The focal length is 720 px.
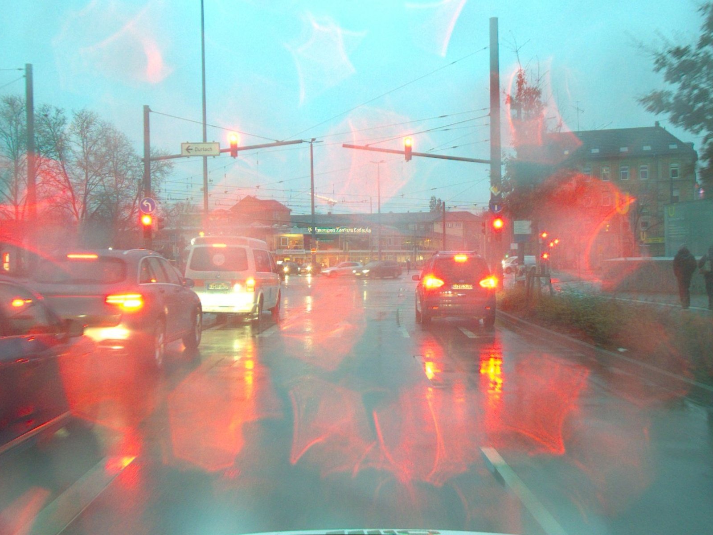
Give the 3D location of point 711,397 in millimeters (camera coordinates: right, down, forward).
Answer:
(4145, 1452, 8472)

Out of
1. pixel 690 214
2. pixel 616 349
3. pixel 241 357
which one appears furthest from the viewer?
pixel 690 214

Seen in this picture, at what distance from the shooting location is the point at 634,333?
1194 cm

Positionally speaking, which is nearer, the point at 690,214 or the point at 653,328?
the point at 653,328

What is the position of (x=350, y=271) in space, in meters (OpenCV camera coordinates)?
(-0.59, 0.38, 67.48)

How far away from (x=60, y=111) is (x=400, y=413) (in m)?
23.2

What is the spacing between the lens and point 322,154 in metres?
28.7

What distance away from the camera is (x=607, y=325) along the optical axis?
1266 centimetres

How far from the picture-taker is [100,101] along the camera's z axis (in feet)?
88.0

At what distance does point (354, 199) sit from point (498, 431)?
4991cm

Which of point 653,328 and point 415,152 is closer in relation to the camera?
point 653,328

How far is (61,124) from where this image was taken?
26661mm

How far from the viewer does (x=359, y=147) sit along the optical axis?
28708mm

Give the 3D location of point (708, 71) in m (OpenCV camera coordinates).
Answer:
(4.55, -2.42, 9.35)

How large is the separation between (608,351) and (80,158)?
70.8ft

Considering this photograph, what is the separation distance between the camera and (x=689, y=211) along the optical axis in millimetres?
38873

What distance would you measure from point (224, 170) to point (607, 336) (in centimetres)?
1892

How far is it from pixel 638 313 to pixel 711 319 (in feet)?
5.02

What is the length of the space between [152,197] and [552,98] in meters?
15.6

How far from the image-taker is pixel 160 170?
2790 centimetres

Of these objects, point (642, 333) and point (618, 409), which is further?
point (642, 333)

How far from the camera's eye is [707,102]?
954cm

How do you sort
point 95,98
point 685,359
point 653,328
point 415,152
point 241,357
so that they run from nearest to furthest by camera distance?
1. point 685,359
2. point 653,328
3. point 241,357
4. point 95,98
5. point 415,152
